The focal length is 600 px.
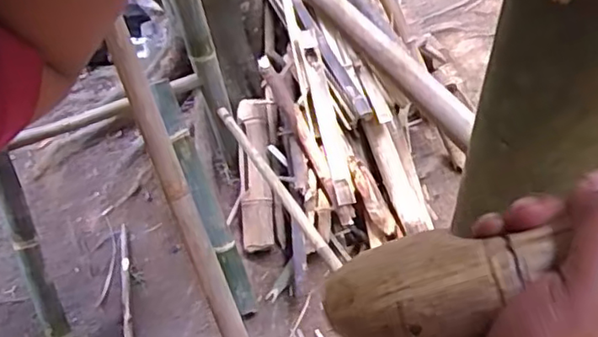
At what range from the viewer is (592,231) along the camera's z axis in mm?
205

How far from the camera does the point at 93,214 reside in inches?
77.50

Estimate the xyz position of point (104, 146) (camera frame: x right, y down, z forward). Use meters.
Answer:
(-0.677, -0.078, 2.107)

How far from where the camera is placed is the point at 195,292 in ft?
5.78

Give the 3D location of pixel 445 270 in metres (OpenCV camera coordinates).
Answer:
(0.058, 0.041, 0.242)

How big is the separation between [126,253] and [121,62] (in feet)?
3.14

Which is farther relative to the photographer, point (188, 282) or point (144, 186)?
point (144, 186)

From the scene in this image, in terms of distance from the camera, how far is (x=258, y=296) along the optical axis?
5.599ft

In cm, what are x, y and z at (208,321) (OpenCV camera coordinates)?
(-25.4, 42.9, 169.6)

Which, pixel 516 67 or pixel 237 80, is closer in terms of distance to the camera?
pixel 516 67

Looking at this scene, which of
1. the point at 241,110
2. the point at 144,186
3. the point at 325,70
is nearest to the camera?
the point at 325,70

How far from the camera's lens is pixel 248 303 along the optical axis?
65.07 inches

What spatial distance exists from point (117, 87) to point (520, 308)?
231.6cm

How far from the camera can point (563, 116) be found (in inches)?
13.99

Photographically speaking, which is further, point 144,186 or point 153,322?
point 144,186

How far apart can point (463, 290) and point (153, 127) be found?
2.969ft

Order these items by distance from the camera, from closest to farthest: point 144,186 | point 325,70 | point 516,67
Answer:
point 516,67, point 325,70, point 144,186

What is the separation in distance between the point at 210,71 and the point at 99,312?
774mm

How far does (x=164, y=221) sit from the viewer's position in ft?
6.38

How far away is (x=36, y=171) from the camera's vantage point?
6.905 ft

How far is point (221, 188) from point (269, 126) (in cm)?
30.0

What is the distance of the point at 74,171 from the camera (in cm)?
208.5

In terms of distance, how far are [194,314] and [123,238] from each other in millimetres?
353
